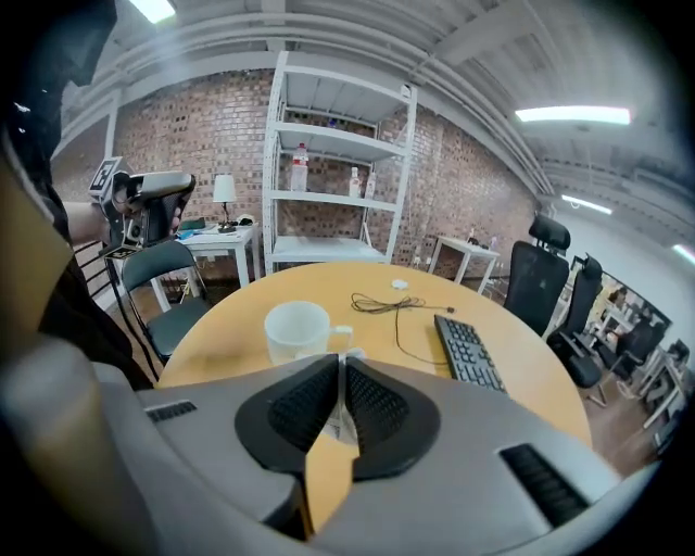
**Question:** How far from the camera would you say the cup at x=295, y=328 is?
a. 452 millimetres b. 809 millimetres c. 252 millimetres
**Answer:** c

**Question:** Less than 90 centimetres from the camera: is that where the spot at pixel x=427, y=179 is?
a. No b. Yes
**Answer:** a

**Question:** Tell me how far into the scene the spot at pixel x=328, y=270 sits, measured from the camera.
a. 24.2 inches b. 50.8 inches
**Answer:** a

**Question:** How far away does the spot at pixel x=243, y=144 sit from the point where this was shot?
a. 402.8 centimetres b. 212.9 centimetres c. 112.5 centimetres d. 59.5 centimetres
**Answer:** c

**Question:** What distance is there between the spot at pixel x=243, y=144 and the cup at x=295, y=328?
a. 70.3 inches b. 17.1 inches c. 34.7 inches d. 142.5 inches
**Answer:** a

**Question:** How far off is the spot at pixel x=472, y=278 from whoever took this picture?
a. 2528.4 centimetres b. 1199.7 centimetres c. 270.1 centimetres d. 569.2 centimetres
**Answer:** c

